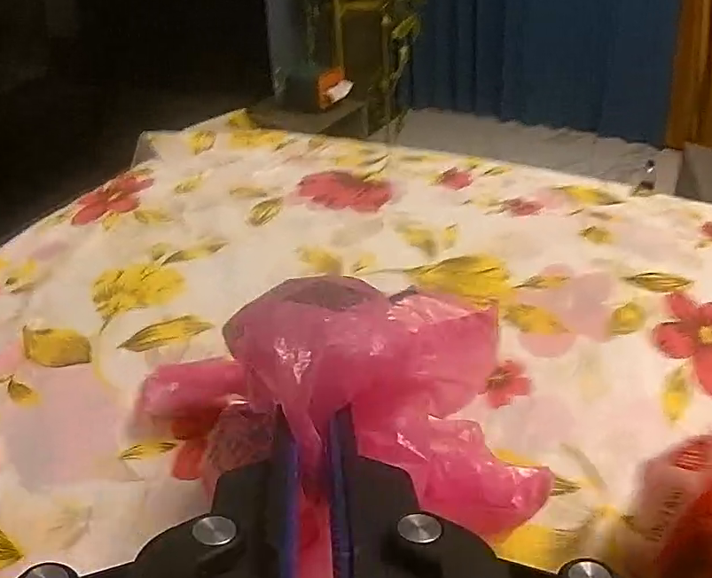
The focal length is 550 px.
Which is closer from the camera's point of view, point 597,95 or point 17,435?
point 17,435

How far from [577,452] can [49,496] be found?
204mm

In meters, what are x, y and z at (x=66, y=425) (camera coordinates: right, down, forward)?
(-0.124, 0.060, 0.209)

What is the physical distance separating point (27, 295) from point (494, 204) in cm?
32.0

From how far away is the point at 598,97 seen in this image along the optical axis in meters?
2.666

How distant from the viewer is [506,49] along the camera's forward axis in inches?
108.66

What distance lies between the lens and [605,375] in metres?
0.229

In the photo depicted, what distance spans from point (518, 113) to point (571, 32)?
0.571 metres

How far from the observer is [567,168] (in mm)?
2346

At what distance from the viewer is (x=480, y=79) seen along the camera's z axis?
9.538 ft

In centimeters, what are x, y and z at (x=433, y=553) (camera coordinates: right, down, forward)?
(1.1, 3.7, 7.1)

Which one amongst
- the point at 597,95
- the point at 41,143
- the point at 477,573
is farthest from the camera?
the point at 597,95

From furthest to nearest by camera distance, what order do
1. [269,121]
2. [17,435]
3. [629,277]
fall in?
[269,121] → [629,277] → [17,435]

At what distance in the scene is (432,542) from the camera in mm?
73

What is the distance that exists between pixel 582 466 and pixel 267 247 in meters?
0.223

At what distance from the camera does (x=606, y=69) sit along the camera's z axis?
257.2cm

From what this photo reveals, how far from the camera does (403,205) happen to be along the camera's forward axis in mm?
380

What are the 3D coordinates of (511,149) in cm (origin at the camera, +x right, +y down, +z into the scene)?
(76.9, -68.2, 257.2)

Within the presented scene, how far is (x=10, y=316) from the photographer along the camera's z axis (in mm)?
280

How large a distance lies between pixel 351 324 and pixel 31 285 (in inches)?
10.55

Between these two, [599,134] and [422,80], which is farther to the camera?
[422,80]

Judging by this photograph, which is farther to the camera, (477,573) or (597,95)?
(597,95)

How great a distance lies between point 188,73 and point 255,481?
1.530m
